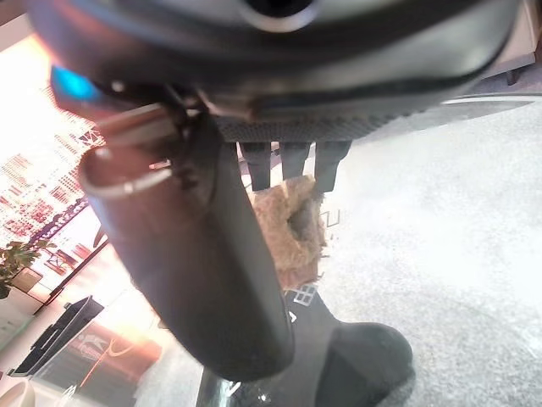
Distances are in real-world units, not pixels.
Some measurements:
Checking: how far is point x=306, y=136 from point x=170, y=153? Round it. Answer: 0.04 meters
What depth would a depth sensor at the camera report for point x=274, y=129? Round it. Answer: 0.08 meters
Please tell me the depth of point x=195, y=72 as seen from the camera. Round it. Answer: 0.05 meters
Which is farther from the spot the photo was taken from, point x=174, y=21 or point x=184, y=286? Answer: point x=184, y=286
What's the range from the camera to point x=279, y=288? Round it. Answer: 0.08 meters
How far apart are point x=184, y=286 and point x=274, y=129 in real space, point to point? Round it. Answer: 0.05 meters
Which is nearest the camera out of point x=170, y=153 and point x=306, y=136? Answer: point x=170, y=153
